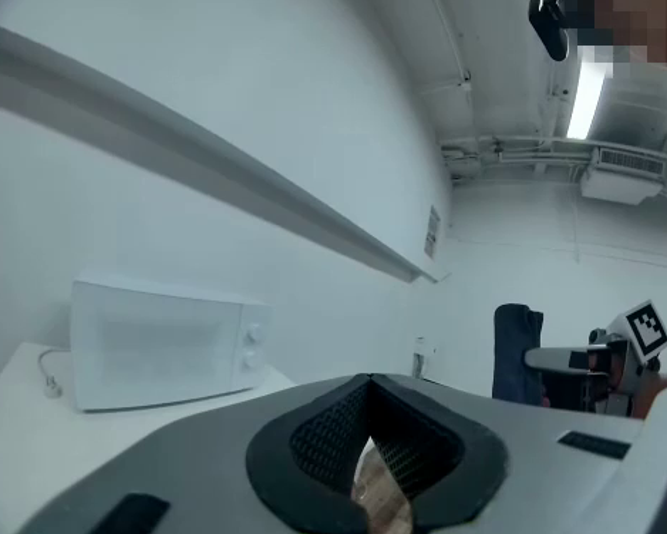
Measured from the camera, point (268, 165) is 77.2 cm away.
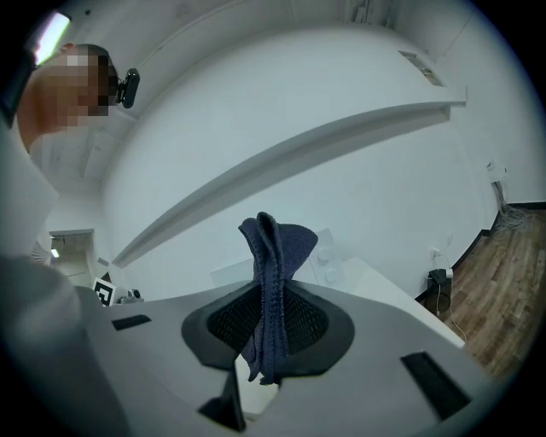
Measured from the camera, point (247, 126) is 68.6 cm away.
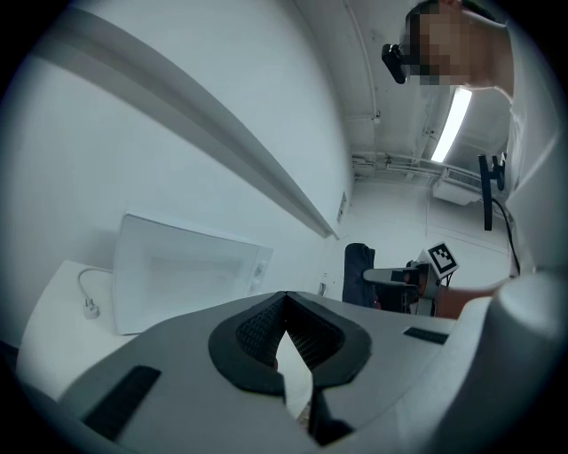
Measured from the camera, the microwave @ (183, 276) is 23.5 cm away.
